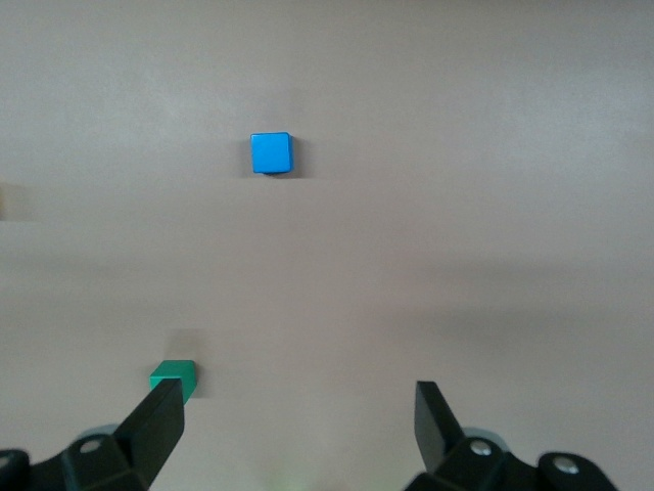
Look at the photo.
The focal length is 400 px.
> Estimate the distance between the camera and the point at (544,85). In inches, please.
Maybe 21.0 inches.
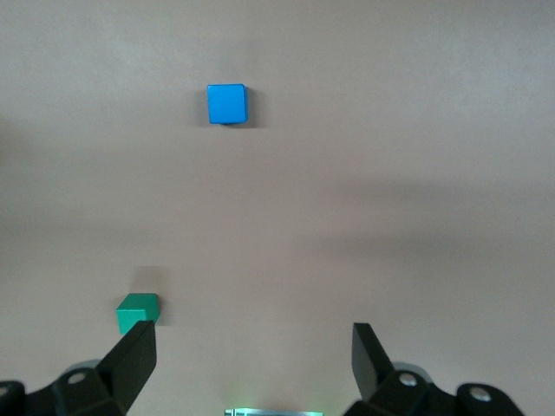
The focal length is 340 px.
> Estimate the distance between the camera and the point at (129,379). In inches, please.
Maybe 4.9 inches.
